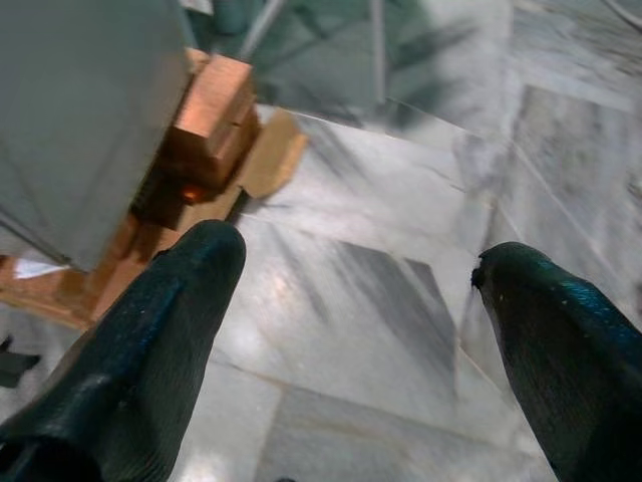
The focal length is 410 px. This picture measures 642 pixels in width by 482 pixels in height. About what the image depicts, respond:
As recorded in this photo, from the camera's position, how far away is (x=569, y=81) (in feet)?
3.528

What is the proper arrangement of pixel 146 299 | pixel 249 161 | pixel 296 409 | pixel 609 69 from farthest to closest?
pixel 609 69, pixel 249 161, pixel 296 409, pixel 146 299

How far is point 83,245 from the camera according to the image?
0.554 m

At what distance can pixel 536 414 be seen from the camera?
7.9 centimetres

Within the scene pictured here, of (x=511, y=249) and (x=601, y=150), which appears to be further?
(x=601, y=150)

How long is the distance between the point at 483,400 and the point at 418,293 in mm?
227

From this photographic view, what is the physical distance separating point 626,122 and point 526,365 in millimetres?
1239

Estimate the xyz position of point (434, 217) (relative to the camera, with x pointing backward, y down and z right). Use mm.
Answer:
(-895, -42, 247)

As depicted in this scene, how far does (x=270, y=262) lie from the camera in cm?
82.6

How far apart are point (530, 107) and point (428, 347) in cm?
67.4

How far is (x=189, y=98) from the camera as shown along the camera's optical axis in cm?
74.4

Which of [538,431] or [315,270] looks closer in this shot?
[538,431]

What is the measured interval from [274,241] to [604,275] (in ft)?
2.317

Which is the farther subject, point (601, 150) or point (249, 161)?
point (601, 150)

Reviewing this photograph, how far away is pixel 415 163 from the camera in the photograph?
943 mm

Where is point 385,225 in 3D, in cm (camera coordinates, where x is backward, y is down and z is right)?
(-87.9, -2.4, 13.6)

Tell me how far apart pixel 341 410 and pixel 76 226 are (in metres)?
0.524

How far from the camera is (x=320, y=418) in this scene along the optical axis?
2.380ft

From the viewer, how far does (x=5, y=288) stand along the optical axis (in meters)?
0.601

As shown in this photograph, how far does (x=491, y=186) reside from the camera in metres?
0.934

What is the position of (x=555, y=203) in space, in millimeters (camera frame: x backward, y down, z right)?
(-927, -76, 532)

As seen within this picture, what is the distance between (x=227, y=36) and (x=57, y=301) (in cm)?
76.3

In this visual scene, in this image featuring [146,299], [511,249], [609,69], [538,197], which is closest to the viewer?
[146,299]
